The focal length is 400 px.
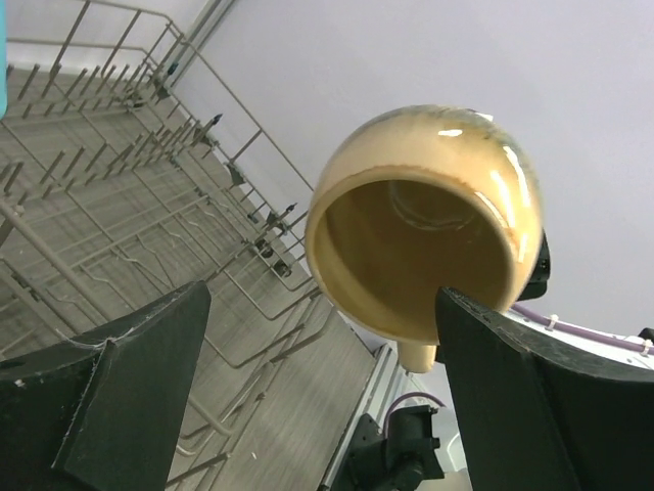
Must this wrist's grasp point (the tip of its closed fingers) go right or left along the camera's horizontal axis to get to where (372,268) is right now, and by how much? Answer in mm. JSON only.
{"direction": "right", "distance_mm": 26}

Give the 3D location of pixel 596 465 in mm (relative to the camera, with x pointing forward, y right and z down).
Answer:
(66, 45, 36)

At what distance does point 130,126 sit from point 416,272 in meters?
0.64

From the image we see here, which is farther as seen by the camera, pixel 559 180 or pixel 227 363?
pixel 559 180

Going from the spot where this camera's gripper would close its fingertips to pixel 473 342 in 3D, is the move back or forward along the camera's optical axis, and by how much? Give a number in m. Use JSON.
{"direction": "back", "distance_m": 0.037}

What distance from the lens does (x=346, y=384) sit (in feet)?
2.29

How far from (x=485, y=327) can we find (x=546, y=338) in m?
0.01

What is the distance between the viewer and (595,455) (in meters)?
0.07

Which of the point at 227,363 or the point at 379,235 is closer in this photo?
the point at 379,235

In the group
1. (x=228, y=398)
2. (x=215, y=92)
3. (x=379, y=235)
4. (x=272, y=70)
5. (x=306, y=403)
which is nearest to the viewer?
(x=379, y=235)

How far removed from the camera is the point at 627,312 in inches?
26.17

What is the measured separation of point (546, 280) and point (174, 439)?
32.9cm

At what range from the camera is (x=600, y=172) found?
0.62 m

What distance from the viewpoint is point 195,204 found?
26.40 inches

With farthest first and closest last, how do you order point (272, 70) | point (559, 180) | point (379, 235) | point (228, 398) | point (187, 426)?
point (272, 70) → point (559, 180) → point (228, 398) → point (187, 426) → point (379, 235)

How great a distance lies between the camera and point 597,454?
64 millimetres

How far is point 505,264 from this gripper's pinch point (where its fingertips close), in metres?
0.07

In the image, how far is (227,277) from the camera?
2.064 ft

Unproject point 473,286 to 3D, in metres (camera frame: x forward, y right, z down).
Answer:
(0.176, 0.065, 0.017)

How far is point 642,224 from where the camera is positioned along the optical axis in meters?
0.62

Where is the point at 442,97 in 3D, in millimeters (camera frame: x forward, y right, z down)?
(674, 197, -253)

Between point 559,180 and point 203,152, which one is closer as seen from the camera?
point 559,180

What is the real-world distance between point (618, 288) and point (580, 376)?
29.22 inches

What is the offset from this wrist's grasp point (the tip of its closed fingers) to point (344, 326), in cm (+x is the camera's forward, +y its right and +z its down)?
(64.5, 3.8, 14.0)

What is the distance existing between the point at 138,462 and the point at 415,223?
170 mm

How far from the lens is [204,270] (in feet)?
1.97
